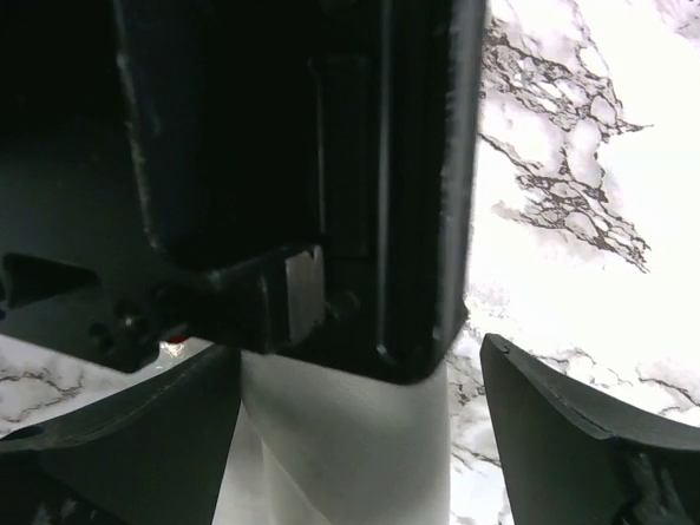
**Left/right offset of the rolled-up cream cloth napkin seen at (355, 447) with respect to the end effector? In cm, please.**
Left: 0.2 centimetres.

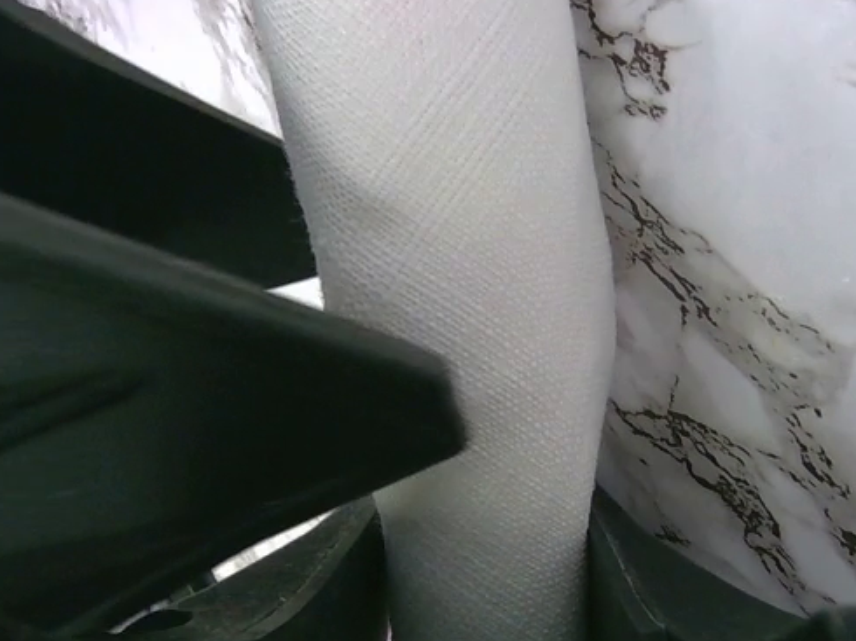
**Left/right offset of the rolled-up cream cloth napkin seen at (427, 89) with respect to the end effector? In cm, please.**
Left: 0.5 centimetres.

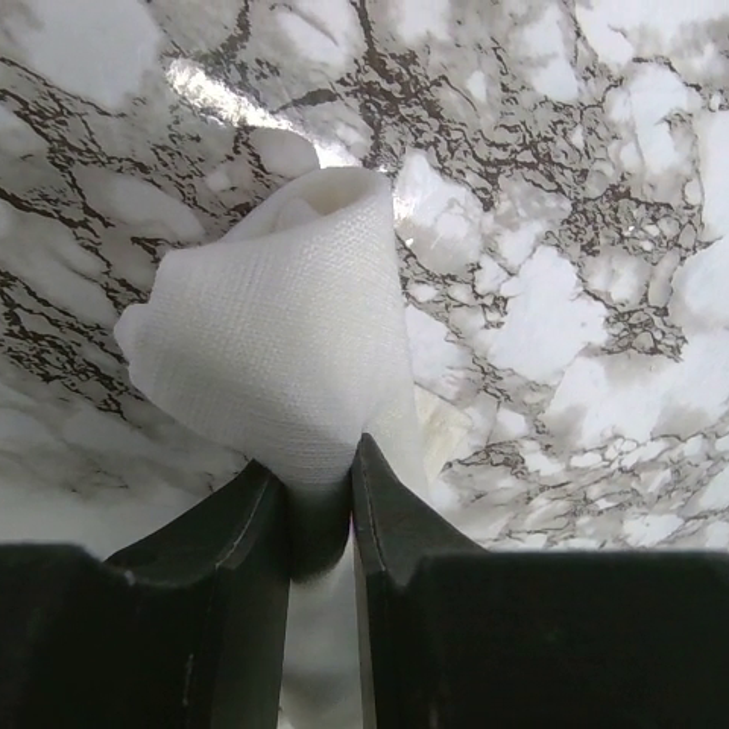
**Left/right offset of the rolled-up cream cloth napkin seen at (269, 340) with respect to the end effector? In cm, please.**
Left: 0.8 centimetres.

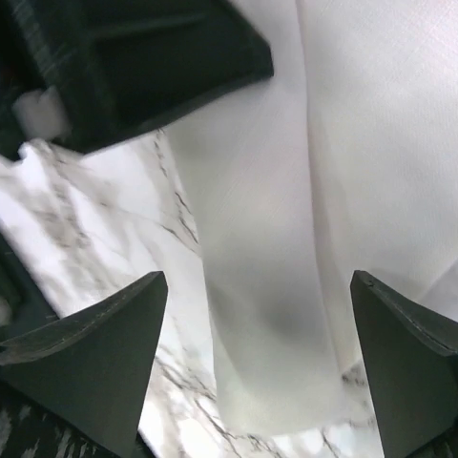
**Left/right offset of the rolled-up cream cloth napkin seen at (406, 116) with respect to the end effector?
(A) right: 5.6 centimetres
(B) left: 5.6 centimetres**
A

